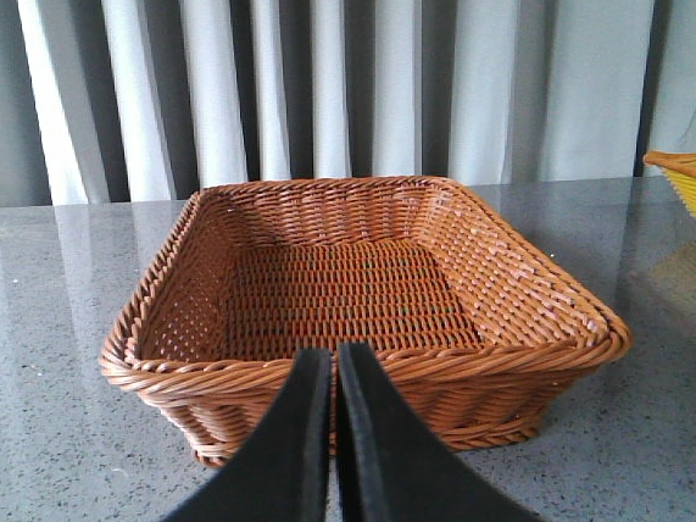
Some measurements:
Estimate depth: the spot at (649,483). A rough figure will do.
Approx. 11 inches
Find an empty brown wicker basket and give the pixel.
(401,314)
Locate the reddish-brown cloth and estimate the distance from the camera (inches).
Can't see any reddish-brown cloth
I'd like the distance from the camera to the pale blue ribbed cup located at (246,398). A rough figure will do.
Pale blue ribbed cup not visible
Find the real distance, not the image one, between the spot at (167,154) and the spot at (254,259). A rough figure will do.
Approx. 12 inches
